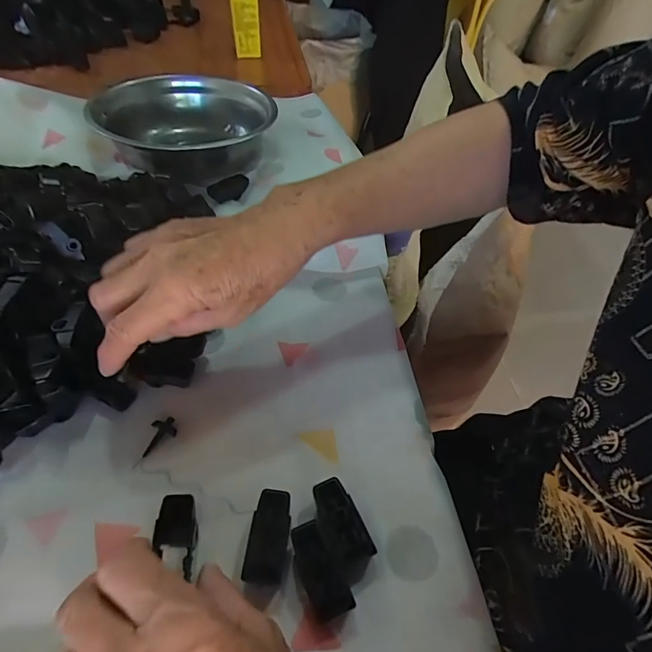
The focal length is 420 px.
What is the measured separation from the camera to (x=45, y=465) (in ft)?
0.934

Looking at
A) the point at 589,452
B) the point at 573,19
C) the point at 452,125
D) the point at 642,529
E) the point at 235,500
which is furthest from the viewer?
the point at 573,19

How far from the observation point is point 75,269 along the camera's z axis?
1.060 feet

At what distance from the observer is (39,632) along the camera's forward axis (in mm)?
225

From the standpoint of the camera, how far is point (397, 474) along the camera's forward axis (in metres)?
0.293

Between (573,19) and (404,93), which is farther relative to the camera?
(573,19)

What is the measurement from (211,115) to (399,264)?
328 millimetres

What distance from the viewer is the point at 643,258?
0.754ft

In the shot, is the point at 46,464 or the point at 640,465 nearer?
the point at 640,465

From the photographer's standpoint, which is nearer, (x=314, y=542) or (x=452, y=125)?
(x=314, y=542)

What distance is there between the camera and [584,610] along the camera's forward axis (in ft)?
0.763

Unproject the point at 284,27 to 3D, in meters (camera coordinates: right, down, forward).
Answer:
(-0.088, -0.638, 0.901)

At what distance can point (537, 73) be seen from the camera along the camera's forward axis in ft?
6.183

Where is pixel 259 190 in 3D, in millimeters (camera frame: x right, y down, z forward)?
(-73, -150, 467)

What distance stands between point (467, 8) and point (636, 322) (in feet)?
3.993

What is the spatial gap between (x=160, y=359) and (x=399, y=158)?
22.9 cm

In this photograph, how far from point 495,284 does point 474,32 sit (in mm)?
1064

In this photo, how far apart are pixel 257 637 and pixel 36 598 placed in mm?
141

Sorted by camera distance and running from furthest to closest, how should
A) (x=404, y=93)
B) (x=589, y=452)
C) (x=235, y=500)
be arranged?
1. (x=404, y=93)
2. (x=235, y=500)
3. (x=589, y=452)

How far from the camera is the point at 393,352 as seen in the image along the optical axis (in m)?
0.359

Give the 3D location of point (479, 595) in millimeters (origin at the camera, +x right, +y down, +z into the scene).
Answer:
(92, 162, 254)

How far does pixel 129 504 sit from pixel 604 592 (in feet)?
0.922

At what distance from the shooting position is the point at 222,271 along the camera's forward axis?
251 millimetres
